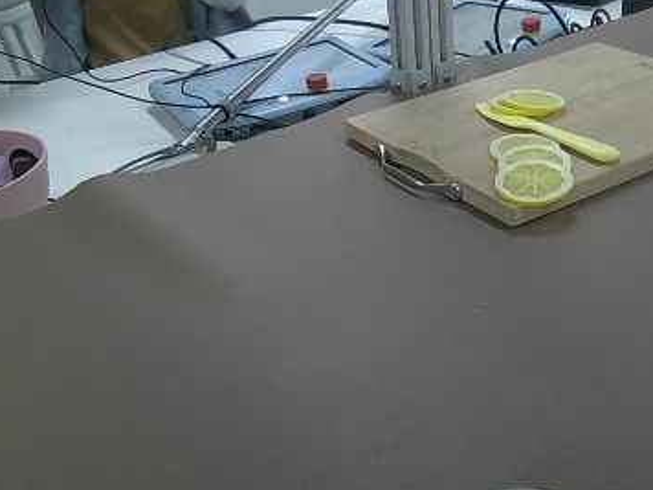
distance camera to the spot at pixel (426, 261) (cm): 59.2
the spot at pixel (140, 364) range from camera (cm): 52.8
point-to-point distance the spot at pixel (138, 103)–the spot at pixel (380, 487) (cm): 94.6
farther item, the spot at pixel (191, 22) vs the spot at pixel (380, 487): spot at pixel (191, 22)
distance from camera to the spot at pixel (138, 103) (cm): 125.4
